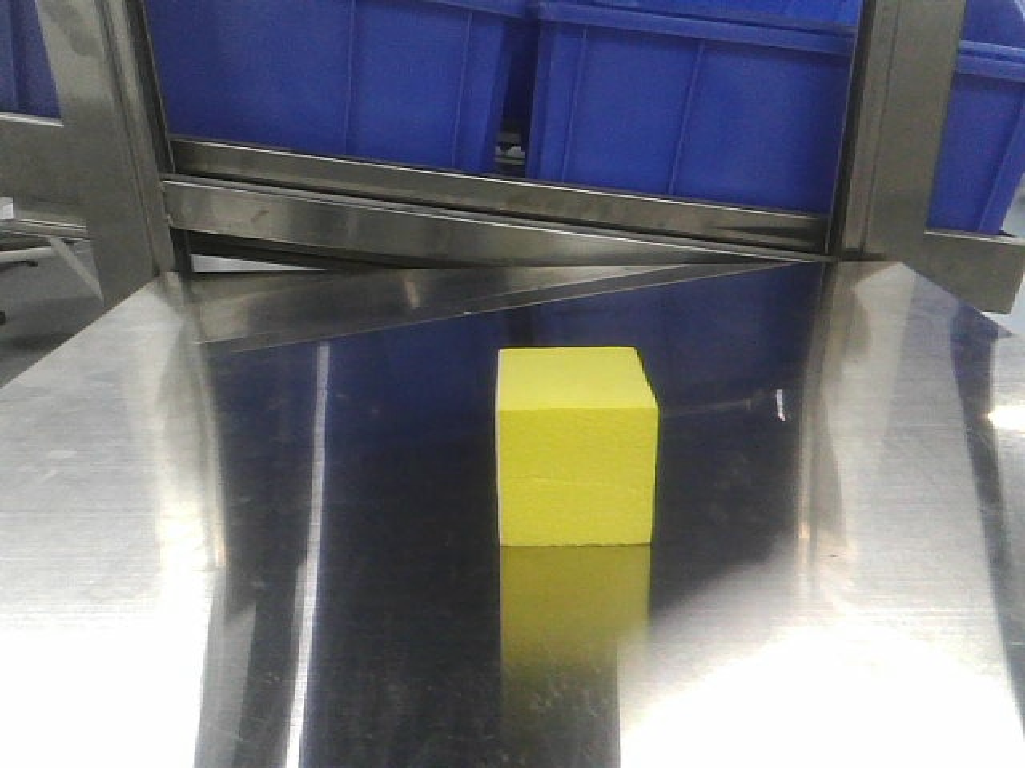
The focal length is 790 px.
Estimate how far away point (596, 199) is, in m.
0.703
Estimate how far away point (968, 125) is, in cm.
70.9
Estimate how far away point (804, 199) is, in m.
0.737
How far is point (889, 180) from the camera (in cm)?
64.3
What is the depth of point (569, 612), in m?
0.320
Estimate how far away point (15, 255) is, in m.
2.368
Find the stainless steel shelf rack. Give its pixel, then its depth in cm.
(120, 236), 65.6 cm
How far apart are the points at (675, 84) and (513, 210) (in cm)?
18.0
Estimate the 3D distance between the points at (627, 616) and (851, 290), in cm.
47.2
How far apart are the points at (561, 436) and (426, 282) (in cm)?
41.6
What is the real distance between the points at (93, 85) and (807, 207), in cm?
61.6
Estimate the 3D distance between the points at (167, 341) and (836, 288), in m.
0.587
